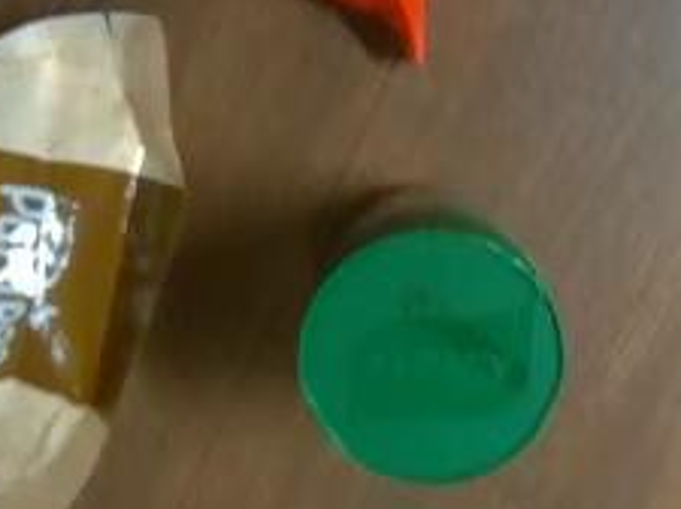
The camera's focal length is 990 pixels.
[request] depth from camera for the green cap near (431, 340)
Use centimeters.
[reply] 23.9 centimeters
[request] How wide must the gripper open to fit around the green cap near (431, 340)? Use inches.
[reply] 2.5 inches
